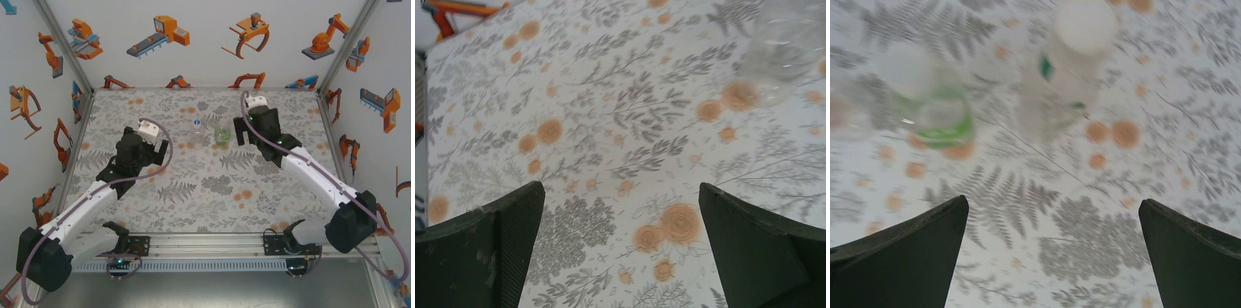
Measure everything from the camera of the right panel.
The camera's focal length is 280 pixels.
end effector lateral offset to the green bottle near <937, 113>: Left: 9.8 cm
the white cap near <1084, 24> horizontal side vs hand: Right
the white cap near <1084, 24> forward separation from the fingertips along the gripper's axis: 7.7 cm
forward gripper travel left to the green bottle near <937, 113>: 10.2 cm
